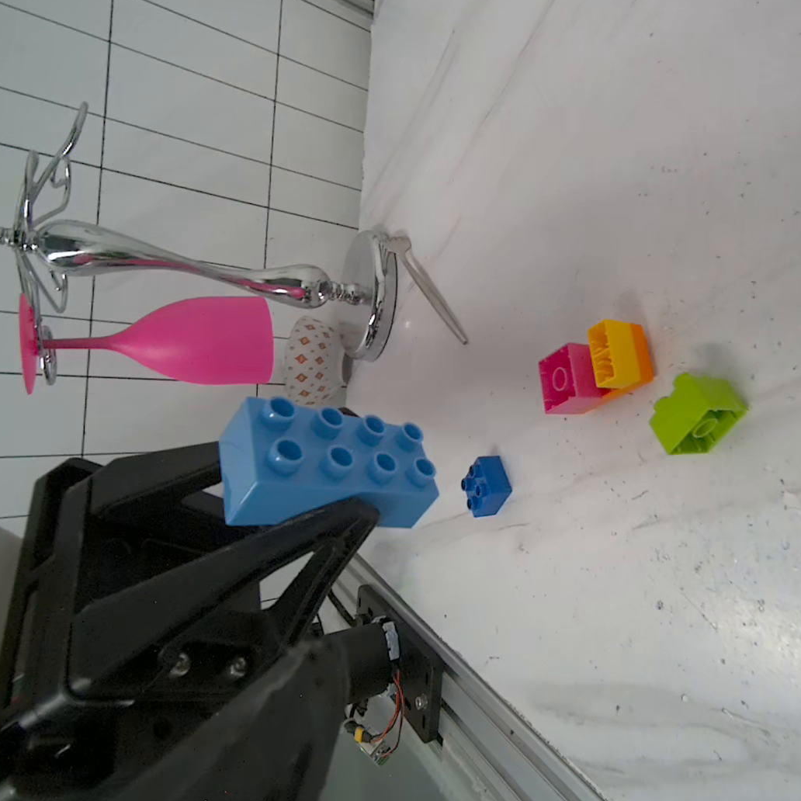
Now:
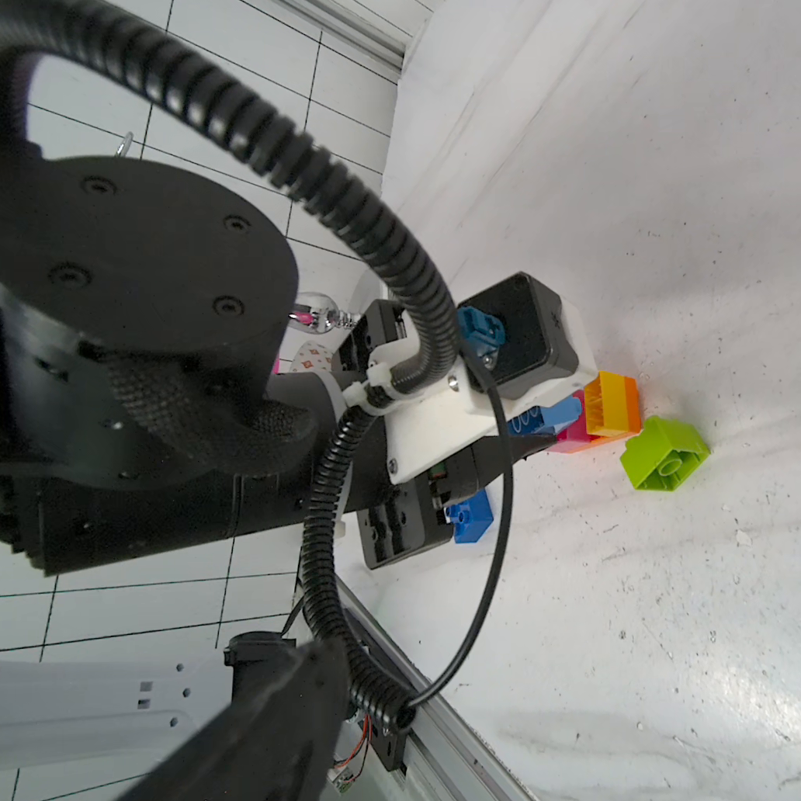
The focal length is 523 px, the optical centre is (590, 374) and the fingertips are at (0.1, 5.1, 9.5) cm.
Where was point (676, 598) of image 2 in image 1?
[717, 566]
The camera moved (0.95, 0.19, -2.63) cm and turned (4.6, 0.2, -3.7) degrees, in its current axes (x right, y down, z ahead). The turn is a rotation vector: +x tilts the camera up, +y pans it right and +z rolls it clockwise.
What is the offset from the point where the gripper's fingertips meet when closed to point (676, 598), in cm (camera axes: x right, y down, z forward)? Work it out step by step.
Same point in image 1: (717, 566)
Lens distortion: small
Without the rotation = (717, 566) rotated by (-4.6, -0.2, 3.7) degrees = (705, 623)
Shift in x = 705 - 676 = 29 px
Pixels from centre = 705 - 590 = 115 px
Depth = (focal length * move right - pixels from centre * move ahead) / shift = (523 * 0.95 - 115 * (-2.63)) / 29 = (496.85 - (-302.45)) / 29 = 799.3 / 29 = 27.6 cm
Right of the camera: about 4.6 cm
Down from the camera: about 11.0 cm
Offset = (right, down, depth) - fingertips = (4.6, 11.0, 27.6) - (0.1, 5.1, 9.5) = (4.5, 5.9, 18.1) cm
Is that point where the fingertips would close? no
